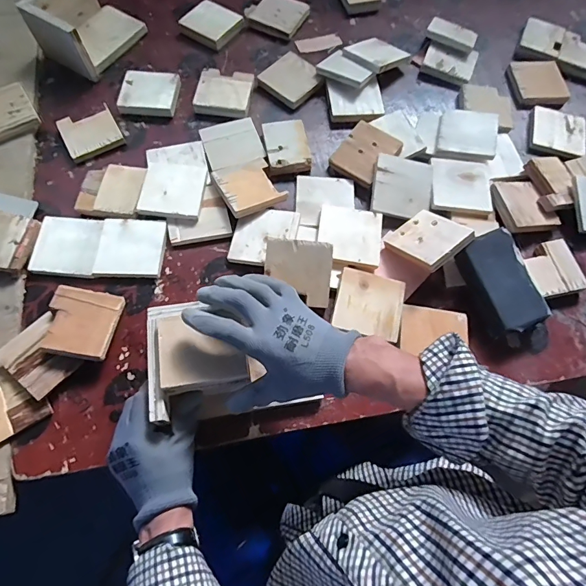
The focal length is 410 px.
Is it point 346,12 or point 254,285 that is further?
point 346,12

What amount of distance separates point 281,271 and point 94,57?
21.62 inches

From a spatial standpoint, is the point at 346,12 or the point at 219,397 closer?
the point at 219,397

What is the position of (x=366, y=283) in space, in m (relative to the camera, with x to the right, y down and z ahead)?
(0.099, -0.013, 0.559)

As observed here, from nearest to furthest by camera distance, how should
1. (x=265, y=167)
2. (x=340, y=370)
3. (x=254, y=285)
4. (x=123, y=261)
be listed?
(x=340, y=370) < (x=254, y=285) < (x=123, y=261) < (x=265, y=167)

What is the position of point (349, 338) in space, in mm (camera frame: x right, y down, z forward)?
(56, 46, 411)

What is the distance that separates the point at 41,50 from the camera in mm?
735

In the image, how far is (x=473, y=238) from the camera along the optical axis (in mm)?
556

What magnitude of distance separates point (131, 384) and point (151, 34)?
652mm

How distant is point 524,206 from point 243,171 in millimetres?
425

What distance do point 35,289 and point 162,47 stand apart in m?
0.50

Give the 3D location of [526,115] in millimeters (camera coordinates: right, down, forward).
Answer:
(404, -307, 723)

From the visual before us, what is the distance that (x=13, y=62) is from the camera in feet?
2.35

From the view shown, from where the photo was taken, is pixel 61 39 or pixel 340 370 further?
pixel 61 39

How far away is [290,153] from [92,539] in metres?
1.11

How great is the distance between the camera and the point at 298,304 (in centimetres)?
44.1

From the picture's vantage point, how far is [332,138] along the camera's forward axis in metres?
0.69

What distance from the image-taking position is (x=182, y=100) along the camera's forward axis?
2.321 ft

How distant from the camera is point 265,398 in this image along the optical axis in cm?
41.3

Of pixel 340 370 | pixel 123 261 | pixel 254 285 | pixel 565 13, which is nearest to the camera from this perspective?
pixel 340 370

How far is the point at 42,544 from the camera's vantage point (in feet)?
3.36

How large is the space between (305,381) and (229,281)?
13.4cm

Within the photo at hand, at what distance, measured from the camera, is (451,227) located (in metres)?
0.57
